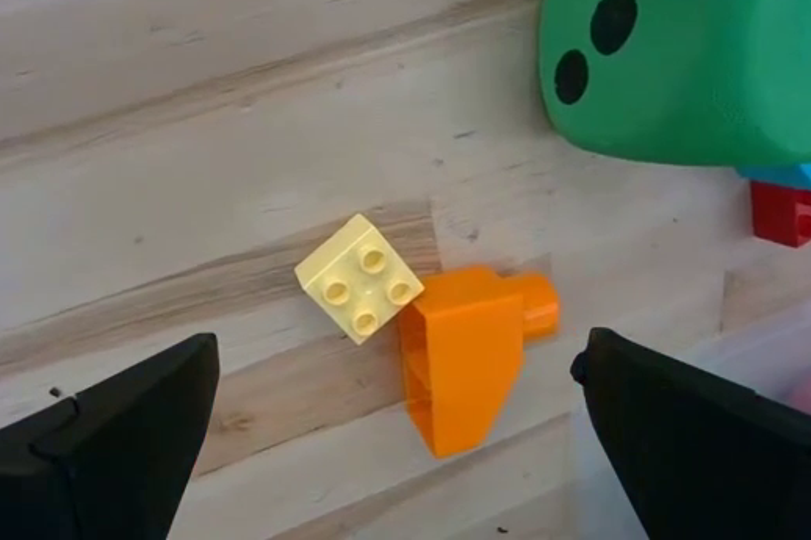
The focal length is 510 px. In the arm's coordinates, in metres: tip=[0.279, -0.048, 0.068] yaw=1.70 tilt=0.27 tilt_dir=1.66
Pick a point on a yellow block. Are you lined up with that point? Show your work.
Yellow block: at (356, 277)
Going straight down, the gripper lands at: (333, 257)
Gap right in the picture ~ 0.007 m
Gap up in the picture ~ -0.007 m
Picture right, in the arm's axes = (cos(yaw), sin(yaw)) = (cos(1.70), sin(1.70)) = (-0.129, 0.992)
Picture up, in the arm's axes = (-sin(yaw), cos(yaw)) = (-0.992, -0.129)
Move = gap right * picture right + gap up * picture up = 0.007 * (-0.129, 0.992) + (-0.007) * (-0.992, -0.129) = (0.006, 0.008) m
Goal = tip + move = (0.279, -0.048) + (0.006, 0.008) = (0.285, -0.040) m
Distance to move = sqrt(0.006**2 + 0.008**2) = 0.010 m
Lined up (within 0.02 m)? 0.010 < 0.02, so yes
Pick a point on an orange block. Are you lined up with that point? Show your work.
Orange block: at (464, 352)
Going straight down, the gripper lands at: (333, 257)
Gap right in the picture ~ 0.043 m
Gap up in the picture ~ -0.035 m
Picture right, in the arm's axes = (cos(yaw), sin(yaw)) = (cos(1.70), sin(1.70)) = (-0.129, 0.992)
Picture up, in the arm's axes = (-sin(yaw), cos(yaw)) = (-0.992, -0.129)
Move = gap right * picture right + gap up * picture up = 0.043 * (-0.129, 0.992) + (-0.035) * (-0.992, -0.129) = (0.029, 0.047) m
Goal = tip + move = (0.279, -0.048) + (0.029, 0.047) = (0.308, -0.001) m
Distance to move = sqrt(0.029**2 + 0.047**2) = 0.055 m
Lined up (within 0.02 m)? 0.055 >= 0.02, so no
